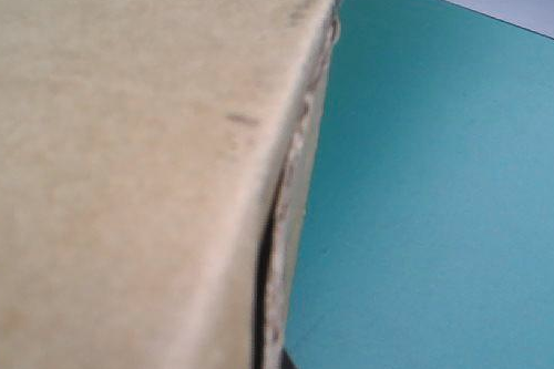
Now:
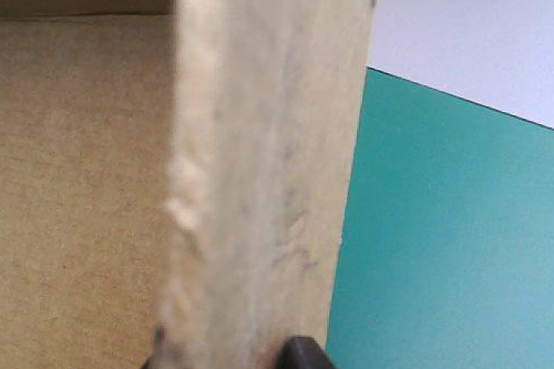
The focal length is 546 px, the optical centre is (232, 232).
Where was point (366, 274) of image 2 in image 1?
[414, 188]
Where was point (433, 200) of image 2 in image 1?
[482, 108]
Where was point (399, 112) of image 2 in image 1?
[419, 15]
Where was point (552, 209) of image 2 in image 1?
out of view
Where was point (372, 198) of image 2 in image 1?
[405, 103]
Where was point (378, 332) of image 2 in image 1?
[446, 261]
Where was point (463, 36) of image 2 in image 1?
out of view
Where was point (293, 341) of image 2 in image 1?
on the gripper
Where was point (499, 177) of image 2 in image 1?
[553, 91]
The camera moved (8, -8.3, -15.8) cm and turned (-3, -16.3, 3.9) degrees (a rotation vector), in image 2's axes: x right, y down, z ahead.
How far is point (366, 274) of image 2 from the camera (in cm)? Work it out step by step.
In image 1: (414, 188)
Lens distortion: small
Without the rotation = (414, 188) rotated by (3, 16.3, -3.9) degrees = (607, 130)
Disparity in x = 607 − 366 = 241 px
Pixels from centre = 607 − 232 = 375 px
Depth = (focal length × move right − pixels from centre × move ahead) / disparity = (546 × 8 − 375 × (-15.8)) / 241 = (4368 − (-5925)) / 241 = 10293 / 241 = 42.7 cm
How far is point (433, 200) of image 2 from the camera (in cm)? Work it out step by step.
In image 1: (482, 108)
Lens distortion: small
Without the rotation = (482, 108) rotated by (3, 16.3, -3.9) degrees = (698, 22)
Disparity in x = 698 − 433 = 265 px
Pixels from centre = 698 − 232 = 466 px
Depth = (focal length × move right − pixels from centre × move ahead) / disparity = (546 × 8 − 466 × (-15.8)) / 265 = (4368 − (-7362.8)) / 265 = 11730.8 / 265 = 44.3 cm
